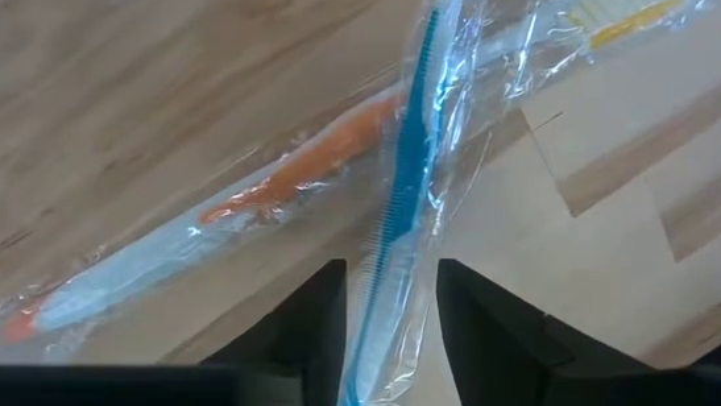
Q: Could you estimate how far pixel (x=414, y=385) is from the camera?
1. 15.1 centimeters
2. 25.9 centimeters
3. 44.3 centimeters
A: 1.
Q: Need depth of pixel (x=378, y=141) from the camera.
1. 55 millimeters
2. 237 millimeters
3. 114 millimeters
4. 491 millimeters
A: 3.
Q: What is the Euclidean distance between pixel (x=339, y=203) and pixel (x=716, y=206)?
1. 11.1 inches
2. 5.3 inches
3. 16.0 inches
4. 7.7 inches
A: 2.
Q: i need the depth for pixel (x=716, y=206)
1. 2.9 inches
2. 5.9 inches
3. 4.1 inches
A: 2.
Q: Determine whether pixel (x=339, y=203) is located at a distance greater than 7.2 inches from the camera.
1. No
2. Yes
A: 1.
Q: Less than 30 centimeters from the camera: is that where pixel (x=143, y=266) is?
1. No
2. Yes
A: 2.
